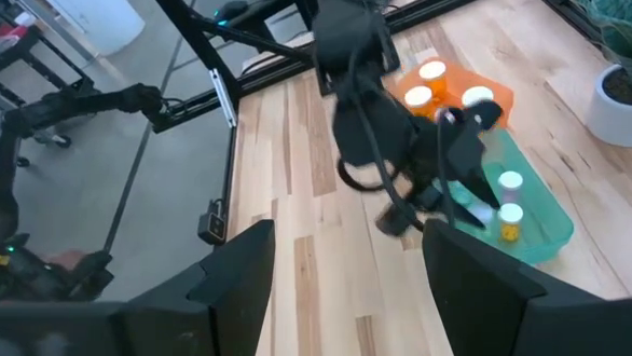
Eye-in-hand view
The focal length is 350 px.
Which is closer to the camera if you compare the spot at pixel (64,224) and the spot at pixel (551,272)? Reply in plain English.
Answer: The spot at pixel (551,272), it seems.
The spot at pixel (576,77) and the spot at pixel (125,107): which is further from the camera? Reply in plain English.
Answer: The spot at pixel (125,107) is further.
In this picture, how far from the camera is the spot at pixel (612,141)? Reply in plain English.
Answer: 485 millimeters from the camera.
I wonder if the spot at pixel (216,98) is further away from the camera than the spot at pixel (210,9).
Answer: no
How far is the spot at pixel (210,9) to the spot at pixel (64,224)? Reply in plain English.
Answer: That's roughly 2207 millimeters.
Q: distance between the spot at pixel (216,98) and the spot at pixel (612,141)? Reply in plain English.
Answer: ~880 millimeters
